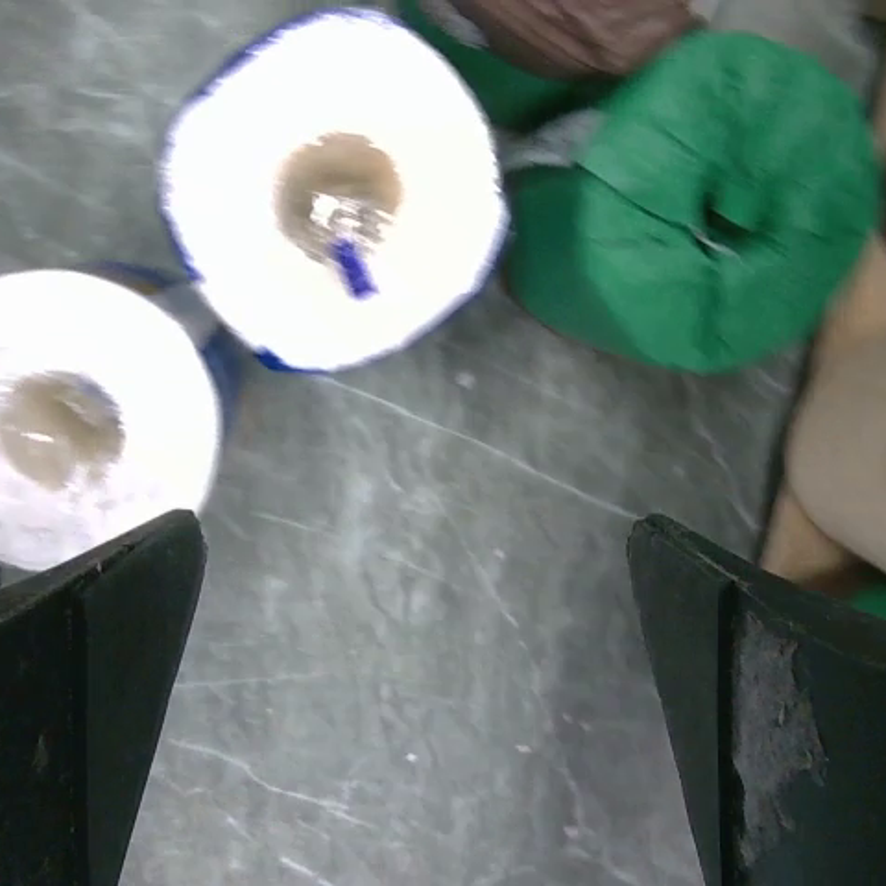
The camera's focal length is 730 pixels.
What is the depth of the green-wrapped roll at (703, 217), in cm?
26.4
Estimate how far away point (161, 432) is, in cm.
24.4
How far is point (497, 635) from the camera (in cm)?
40.7
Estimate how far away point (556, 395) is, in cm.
37.5
